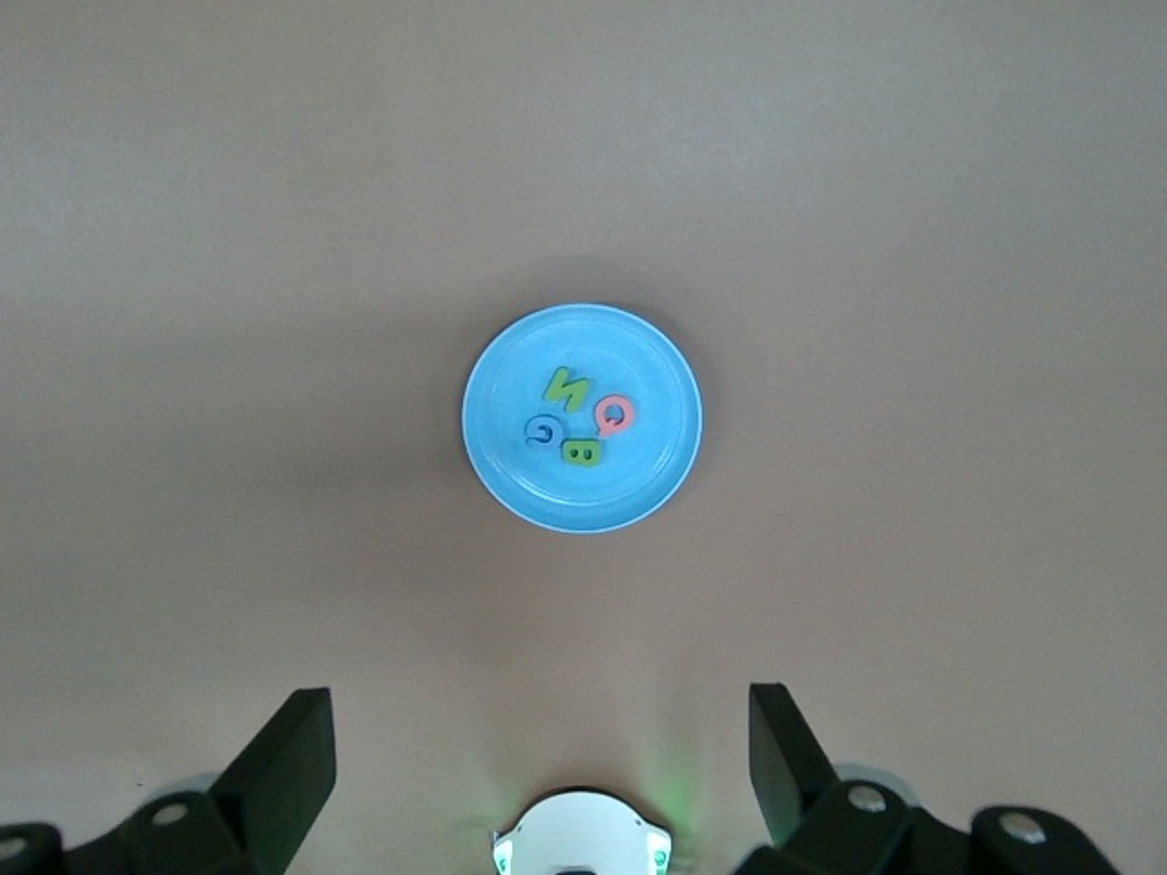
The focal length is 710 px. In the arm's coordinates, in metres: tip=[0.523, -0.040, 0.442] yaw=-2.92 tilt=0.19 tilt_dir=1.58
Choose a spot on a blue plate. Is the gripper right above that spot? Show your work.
Blue plate: pixel (580, 405)
Spot straight below the gripper: (589, 353)
Error right in the image ≈ -0.008 m
Error up in the image ≈ -0.044 m
Image right, in the arm's axes = (cos(yaw), sin(yaw)) = (cos(-2.92), sin(-2.92)) = (-0.976, -0.220)
Image up, in the arm's axes = (-sin(yaw), cos(yaw)) = (0.220, -0.976)
Move = error right · image right + error up · image up = -0.008 · (-0.976, -0.220) + (-0.044) · (0.220, -0.976) = (-0.002, 0.045) m
Target = tip + move = (0.523, -0.040) + (-0.002, 0.045) = (0.521, 0.005) m
Length of the move = √((-0.002)² + 0.045²) = 0.045 m
Lined up (within 0.02 m)? 0.045 ≥ 0.02, so no
